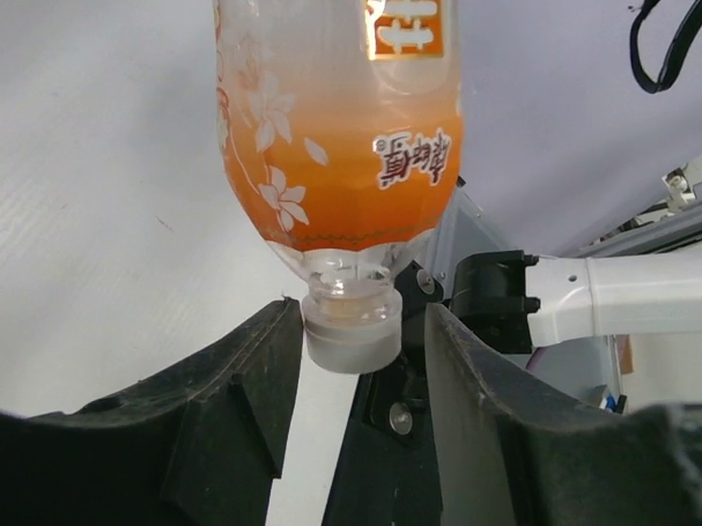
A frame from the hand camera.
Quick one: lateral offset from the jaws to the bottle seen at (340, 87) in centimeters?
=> Close to 0.4 cm left.
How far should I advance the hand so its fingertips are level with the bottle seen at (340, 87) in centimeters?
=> I'd say 1.7 cm.
